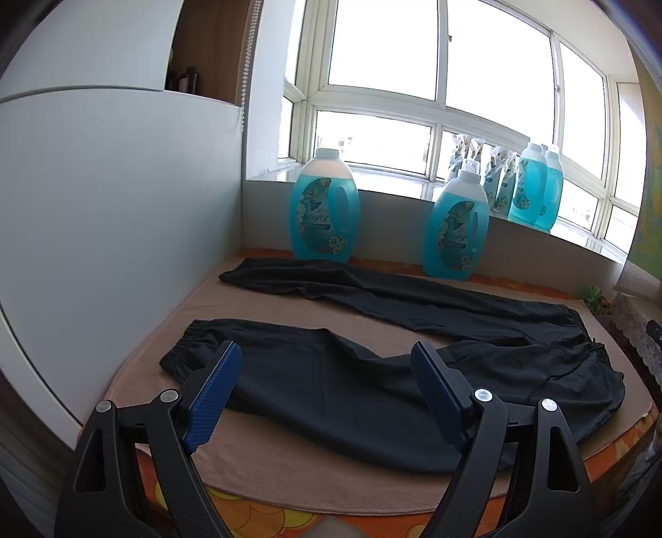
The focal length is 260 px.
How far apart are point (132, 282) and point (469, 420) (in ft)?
1.316

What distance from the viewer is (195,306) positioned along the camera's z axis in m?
0.403

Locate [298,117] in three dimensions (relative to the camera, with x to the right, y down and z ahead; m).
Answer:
(-0.149, -0.847, 1.164)

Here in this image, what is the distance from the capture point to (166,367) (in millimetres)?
267

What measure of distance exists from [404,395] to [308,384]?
11.4cm

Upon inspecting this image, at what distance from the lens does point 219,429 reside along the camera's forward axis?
211 mm

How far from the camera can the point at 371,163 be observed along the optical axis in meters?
1.281

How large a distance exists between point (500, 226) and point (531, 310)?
0.274 metres

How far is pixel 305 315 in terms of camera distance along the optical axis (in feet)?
1.340

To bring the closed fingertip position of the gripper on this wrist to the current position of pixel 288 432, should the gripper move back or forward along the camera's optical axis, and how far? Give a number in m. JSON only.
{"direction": "forward", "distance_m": 0.092}

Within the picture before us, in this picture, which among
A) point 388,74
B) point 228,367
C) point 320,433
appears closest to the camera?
point 228,367

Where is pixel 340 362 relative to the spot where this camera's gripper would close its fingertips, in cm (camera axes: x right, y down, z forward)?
(1.8, 7.5, 18.0)

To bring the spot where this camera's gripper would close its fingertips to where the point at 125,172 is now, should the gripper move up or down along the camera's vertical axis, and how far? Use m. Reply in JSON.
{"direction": "up", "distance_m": 0.170}

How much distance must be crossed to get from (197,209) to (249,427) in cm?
39.4

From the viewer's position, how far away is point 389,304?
45.0 cm

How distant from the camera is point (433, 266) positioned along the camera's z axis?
59.1 centimetres

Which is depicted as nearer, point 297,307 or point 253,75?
point 297,307

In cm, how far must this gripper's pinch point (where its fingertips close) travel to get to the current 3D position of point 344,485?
16.4

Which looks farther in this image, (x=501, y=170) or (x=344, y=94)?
(x=344, y=94)

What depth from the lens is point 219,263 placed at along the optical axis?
21.84 inches

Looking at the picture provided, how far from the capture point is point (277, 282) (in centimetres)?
46.8

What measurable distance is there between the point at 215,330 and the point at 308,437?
0.199 meters

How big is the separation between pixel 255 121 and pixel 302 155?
27.81 inches

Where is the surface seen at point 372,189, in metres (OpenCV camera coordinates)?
(0.117, -0.221, 0.616)

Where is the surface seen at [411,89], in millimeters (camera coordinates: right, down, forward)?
(460, -1010, 1050)

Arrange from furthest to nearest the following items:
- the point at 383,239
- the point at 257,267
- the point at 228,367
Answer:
the point at 383,239
the point at 257,267
the point at 228,367

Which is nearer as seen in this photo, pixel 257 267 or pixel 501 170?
pixel 257 267
